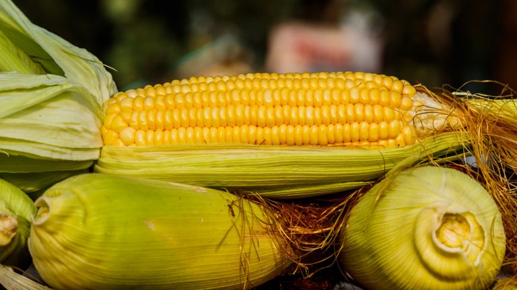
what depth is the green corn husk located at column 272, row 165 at 40.0 cm
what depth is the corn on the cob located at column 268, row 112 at 41.6 cm
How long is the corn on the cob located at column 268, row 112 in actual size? 18.9 cm
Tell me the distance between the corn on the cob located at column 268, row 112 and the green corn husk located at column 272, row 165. 3.3 cm
